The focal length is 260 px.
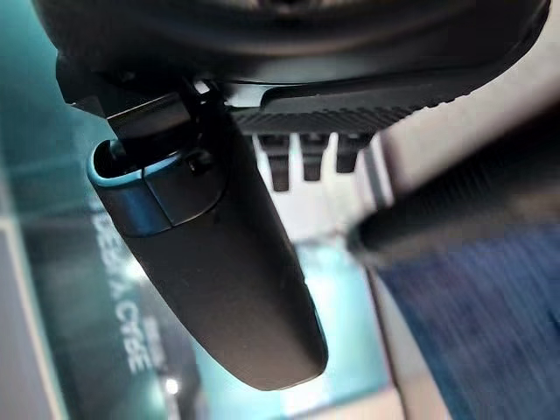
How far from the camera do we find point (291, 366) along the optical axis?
84 millimetres

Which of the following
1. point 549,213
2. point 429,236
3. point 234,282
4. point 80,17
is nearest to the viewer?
point 80,17

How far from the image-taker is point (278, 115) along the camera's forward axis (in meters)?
0.068

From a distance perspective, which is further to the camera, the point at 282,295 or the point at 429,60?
the point at 282,295

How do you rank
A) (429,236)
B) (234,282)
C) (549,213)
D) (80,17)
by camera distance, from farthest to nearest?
(429,236) > (549,213) > (234,282) > (80,17)

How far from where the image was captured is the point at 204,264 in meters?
0.065

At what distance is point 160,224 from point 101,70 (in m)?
0.031

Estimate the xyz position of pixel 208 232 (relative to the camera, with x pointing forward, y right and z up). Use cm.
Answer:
(6.1, -1.6, -0.3)

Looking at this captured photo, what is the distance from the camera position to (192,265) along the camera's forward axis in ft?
0.212

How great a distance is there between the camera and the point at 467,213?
0.145m

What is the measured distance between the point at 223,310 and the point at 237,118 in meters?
0.052

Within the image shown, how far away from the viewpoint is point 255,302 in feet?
0.237

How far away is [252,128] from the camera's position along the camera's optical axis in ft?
0.244

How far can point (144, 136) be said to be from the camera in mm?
53

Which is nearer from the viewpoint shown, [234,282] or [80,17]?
[80,17]

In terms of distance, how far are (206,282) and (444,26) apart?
7.1 cm

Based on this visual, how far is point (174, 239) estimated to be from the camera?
60mm

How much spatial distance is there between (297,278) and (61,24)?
7.4 cm

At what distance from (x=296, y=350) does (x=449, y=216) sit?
126mm

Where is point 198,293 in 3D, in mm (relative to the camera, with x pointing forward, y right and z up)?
(70, -21, -20)

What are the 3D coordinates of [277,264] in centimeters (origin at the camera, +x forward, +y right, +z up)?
(7.2, 0.0, -1.3)

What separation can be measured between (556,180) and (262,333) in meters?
0.132

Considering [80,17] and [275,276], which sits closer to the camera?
[80,17]
